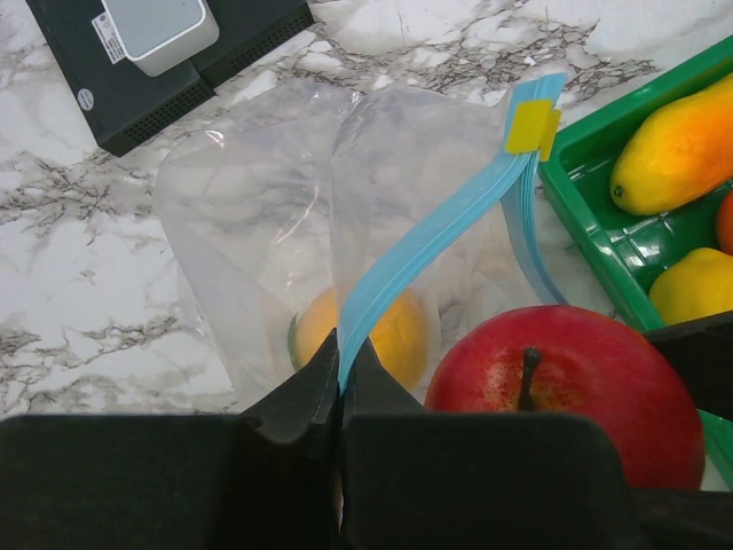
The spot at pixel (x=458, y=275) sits 0.33 m from the camera.
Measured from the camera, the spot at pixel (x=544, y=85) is 0.12 m away.
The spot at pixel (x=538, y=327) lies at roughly 0.13 m from the camera.
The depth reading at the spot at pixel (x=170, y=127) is 0.37 m.
